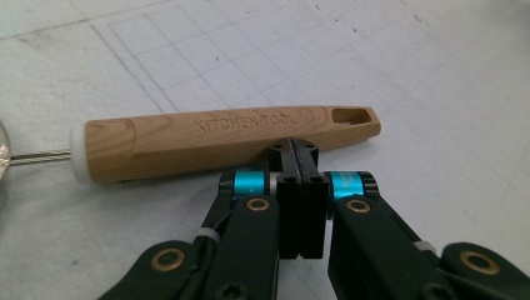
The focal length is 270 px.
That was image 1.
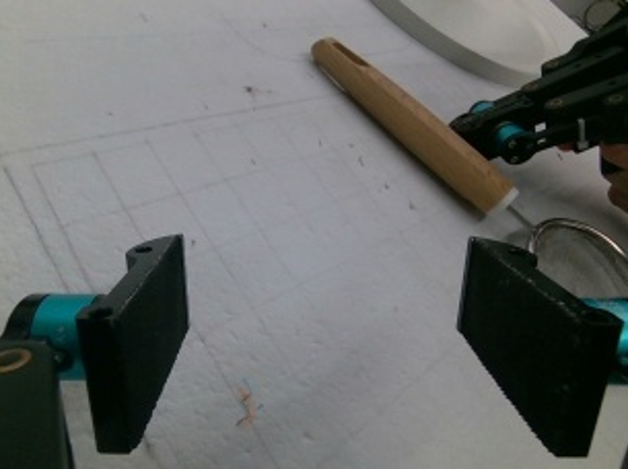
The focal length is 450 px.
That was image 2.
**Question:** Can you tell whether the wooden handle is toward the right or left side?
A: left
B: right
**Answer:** B

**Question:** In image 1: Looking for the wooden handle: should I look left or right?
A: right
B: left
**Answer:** B

